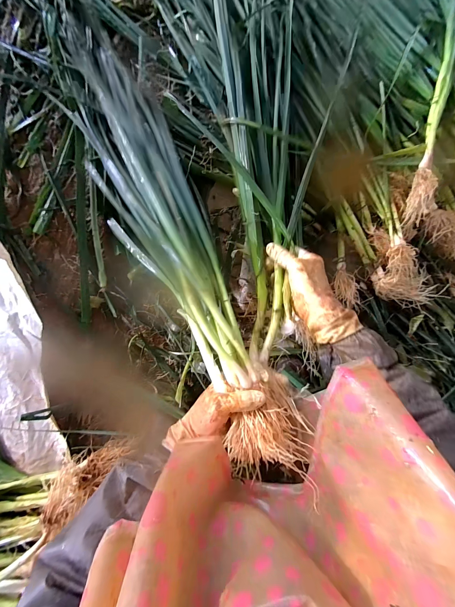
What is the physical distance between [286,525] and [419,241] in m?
0.55

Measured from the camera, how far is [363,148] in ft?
1.55

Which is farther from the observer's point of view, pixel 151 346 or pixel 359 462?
pixel 151 346

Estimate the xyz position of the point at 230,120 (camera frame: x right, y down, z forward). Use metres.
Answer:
(0.006, -0.297, 0.413)

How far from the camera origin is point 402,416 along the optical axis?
184 mm

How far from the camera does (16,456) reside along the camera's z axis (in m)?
0.47

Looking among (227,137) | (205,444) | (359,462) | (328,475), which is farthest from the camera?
(227,137)

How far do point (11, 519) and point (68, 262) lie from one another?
430mm

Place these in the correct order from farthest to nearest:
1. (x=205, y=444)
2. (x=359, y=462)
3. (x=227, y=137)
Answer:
1. (x=227, y=137)
2. (x=205, y=444)
3. (x=359, y=462)

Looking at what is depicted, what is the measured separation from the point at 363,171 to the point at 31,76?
0.63 m

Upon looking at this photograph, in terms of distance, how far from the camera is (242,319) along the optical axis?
1.636ft

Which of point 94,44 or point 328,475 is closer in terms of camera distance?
point 328,475

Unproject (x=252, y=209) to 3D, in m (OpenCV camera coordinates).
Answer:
(0.038, -0.145, 0.389)

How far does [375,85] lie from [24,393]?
0.86m

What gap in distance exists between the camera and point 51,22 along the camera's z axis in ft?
1.36

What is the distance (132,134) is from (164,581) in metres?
0.54

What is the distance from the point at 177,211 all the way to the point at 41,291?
0.31m

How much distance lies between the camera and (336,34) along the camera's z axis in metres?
0.47

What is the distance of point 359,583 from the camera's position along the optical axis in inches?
6.82

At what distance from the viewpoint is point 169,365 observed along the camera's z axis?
477 millimetres

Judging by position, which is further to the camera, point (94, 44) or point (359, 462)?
point (94, 44)

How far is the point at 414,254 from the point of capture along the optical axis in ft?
1.53

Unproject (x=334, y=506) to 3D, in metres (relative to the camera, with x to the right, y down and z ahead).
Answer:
(0.095, 0.179, 0.223)
